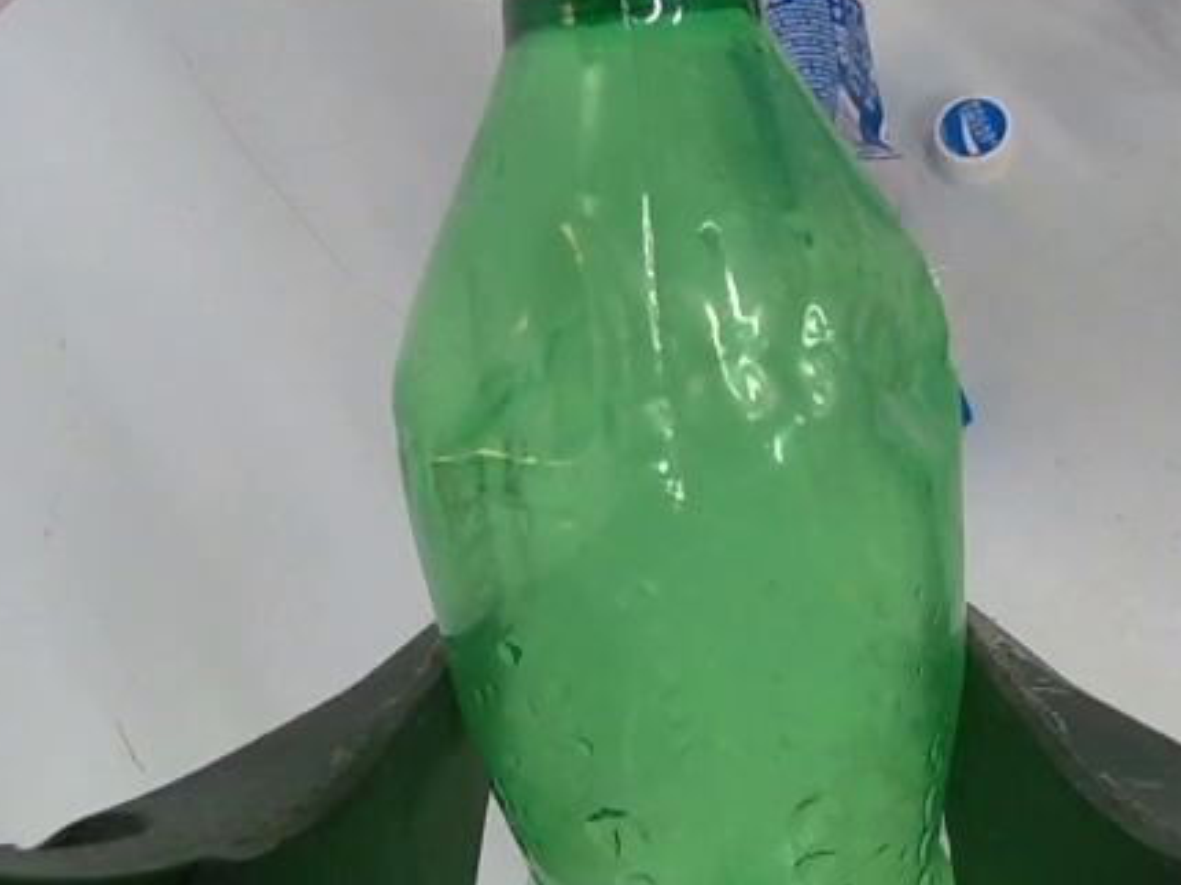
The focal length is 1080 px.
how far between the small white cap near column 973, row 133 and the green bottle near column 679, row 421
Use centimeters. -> 34.3 centimeters.
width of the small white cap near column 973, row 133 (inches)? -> 1.2 inches.
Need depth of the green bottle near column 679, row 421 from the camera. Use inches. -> 3.8 inches.
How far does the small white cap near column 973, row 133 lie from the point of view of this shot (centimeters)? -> 39.9 centimeters.
